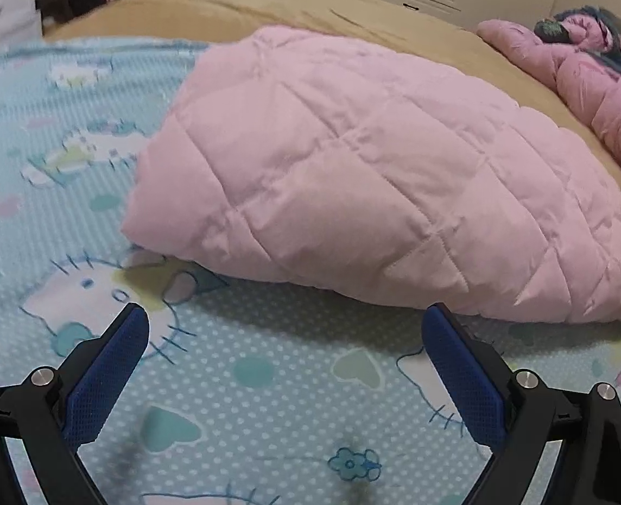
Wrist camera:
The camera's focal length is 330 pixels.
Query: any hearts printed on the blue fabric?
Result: Yes, there are
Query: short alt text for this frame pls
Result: Gripper facing a pink quilted item on a bed
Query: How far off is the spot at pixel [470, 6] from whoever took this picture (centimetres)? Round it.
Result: 181 cm.
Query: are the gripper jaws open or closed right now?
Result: The jaws are open with a wide gap between them.
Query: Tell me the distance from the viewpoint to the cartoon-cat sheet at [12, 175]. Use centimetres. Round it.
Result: 19 cm.
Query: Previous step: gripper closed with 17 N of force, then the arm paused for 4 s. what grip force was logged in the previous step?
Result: 17 N
